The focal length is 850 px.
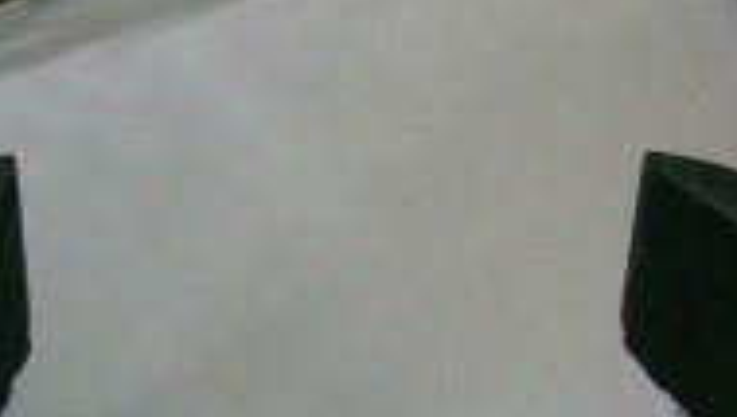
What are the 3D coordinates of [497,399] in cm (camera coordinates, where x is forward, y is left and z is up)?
(19.6, -2.7, -4.2)

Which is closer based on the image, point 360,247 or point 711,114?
point 360,247

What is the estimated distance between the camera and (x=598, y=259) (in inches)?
9.01

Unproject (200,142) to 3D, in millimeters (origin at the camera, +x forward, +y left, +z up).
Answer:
(213, 43, 17)

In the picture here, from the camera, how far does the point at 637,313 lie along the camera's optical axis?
10.3 centimetres

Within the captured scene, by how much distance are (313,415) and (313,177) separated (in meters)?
0.063

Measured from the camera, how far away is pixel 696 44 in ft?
0.976

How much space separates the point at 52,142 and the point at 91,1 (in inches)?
2.09

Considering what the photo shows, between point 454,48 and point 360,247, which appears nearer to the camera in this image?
point 360,247

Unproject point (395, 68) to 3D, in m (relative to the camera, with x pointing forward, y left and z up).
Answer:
(0.250, -0.007, 0.041)

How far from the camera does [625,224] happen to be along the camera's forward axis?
9.42 inches

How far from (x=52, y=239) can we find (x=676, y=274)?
5.40 inches

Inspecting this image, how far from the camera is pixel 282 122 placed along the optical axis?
0.738 feet

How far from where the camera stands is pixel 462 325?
0.205m

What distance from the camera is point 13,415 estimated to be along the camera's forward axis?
0.528 ft

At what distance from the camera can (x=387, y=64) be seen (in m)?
0.250

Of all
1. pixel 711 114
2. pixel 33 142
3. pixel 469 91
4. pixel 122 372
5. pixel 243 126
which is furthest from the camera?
pixel 711 114

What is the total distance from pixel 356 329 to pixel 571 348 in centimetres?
5.3

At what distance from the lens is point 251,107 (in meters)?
0.225

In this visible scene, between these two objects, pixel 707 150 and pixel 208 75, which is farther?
pixel 707 150

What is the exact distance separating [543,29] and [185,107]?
0.126m

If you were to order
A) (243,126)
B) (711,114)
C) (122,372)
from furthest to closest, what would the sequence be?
(711,114)
(243,126)
(122,372)

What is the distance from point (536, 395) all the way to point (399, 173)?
65 millimetres
